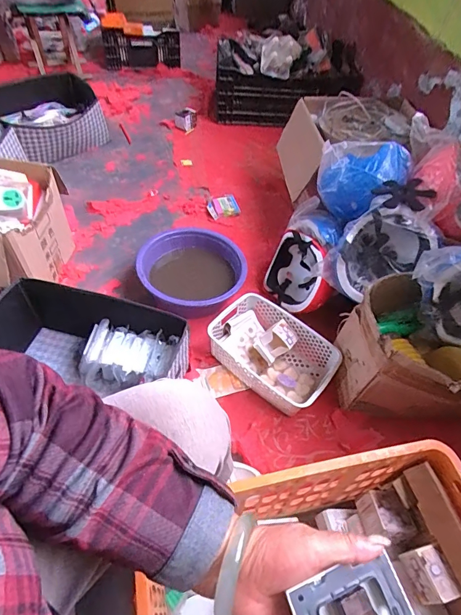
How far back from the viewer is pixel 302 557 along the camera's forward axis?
27.7cm

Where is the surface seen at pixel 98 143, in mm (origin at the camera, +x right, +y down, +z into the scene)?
(-564, -698, 1620)

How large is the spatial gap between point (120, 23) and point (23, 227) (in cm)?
154.0

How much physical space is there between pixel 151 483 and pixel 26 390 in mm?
120

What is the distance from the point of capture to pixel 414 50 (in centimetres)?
126.3

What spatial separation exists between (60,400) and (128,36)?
224.3cm

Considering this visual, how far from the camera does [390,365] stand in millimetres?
724

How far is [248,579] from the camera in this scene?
0.280 metres

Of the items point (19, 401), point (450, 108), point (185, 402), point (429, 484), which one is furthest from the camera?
point (450, 108)

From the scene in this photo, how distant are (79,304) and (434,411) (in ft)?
2.780

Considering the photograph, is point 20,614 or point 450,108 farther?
point 450,108

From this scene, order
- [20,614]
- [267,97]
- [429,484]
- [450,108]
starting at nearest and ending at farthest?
[20,614]
[429,484]
[450,108]
[267,97]

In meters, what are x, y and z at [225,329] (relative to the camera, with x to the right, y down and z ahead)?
(-0.012, 0.058, 0.979)

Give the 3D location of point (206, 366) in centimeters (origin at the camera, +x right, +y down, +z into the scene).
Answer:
(-5.9, 14.9, 95.0)

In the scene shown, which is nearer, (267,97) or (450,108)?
(450,108)

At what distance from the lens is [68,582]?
377 millimetres

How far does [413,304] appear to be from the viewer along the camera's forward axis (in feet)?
3.022

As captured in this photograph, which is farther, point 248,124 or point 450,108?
point 248,124

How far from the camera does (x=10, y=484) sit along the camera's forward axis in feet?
0.931

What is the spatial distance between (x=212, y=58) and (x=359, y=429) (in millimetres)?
2364

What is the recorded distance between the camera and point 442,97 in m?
1.109

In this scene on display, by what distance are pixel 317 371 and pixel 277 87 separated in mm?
1282

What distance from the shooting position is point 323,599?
0.898 ft
